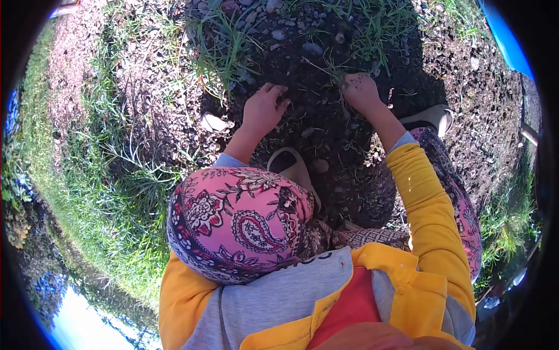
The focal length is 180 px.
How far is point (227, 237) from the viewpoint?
14.2 centimetres

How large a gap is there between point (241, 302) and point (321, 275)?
0.282 feet

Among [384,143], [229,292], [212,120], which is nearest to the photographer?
[229,292]

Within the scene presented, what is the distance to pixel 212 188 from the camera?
0.159m

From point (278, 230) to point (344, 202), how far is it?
0.473 m

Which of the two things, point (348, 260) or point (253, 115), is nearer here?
point (348, 260)

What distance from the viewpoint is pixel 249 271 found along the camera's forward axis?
16.5 cm

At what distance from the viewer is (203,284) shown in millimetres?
168

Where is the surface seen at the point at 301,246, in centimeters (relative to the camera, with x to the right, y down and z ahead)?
(2.9, 8.2, 19.7)

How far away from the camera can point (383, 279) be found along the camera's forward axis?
14.0 centimetres

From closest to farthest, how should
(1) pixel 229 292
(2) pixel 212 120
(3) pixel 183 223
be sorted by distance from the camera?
(3) pixel 183 223 → (1) pixel 229 292 → (2) pixel 212 120

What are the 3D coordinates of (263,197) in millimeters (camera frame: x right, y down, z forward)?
(-14, 21, 176)

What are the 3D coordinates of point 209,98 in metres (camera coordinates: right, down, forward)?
(-0.190, -0.217, 0.445)

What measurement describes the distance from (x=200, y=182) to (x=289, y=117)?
33.8 centimetres

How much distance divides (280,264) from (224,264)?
0.215ft

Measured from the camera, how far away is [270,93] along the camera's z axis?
33.6 cm

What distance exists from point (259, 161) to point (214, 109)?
202 mm

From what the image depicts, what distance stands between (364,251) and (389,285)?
0.182 ft

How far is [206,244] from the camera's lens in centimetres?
13.3

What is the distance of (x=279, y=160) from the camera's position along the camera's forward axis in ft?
1.590

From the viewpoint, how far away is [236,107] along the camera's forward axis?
0.455 m

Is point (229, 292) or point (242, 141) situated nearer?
point (229, 292)

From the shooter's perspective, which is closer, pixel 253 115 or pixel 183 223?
pixel 183 223
